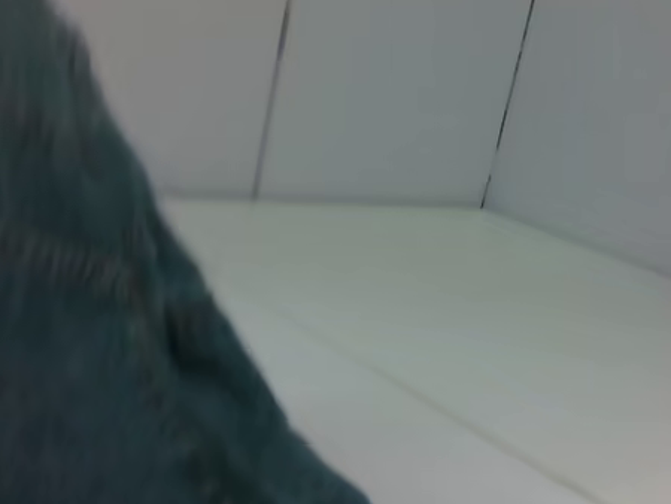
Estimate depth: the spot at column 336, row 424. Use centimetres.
Depth: 47.1 cm.
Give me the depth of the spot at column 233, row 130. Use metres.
0.941 m from the camera.
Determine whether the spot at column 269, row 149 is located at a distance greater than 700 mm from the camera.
yes
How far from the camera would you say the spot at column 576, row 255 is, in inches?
Roughly 41.4 in.
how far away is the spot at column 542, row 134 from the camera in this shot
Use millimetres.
That's 1115 mm.
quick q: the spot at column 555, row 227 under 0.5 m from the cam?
no
